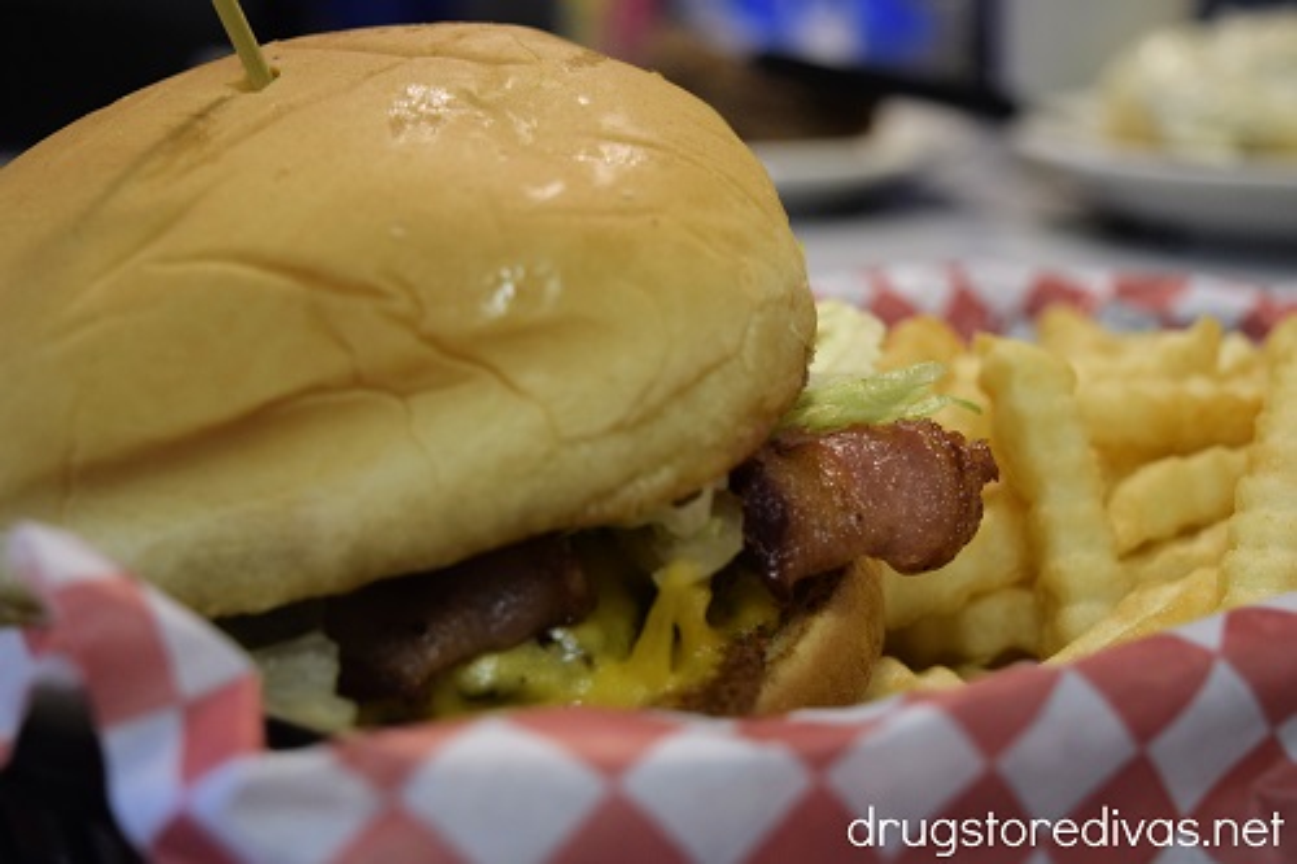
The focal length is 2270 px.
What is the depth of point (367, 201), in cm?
27.4
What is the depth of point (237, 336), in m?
0.268
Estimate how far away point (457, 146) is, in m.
0.283
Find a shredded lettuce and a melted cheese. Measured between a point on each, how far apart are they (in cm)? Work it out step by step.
Shredded lettuce: pixel (859, 380), depth ≈ 32.2 cm
Melted cheese: pixel (618, 647), depth ≈ 28.5 cm
Gap in the image plane ≈ 4.8 cm
Depth gap = 32.2 − 28.5 = 3.7 cm
Distance = √(gap in the image plane² + depth gap²) = √(4.8² + 3.7²) = 6.1 cm
